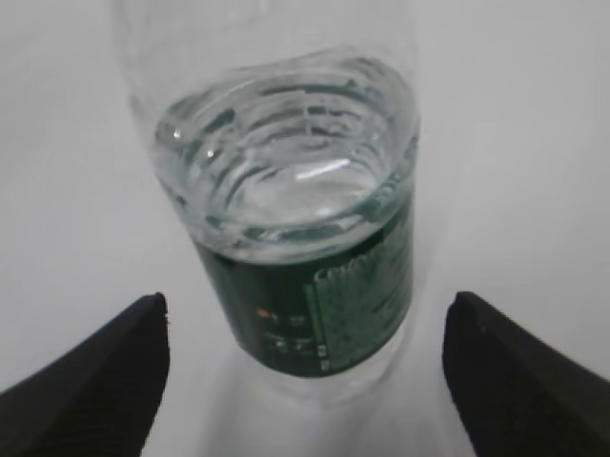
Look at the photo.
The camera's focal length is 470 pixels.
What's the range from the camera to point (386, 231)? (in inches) 4.0 in.
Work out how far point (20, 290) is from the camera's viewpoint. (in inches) 8.1 in.
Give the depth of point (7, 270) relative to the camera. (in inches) 8.5 in.
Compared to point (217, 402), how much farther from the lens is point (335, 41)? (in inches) 6.0 in.
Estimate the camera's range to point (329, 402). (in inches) 6.1 in.
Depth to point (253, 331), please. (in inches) 4.8 in.
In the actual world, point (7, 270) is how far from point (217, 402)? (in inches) 4.9 in.
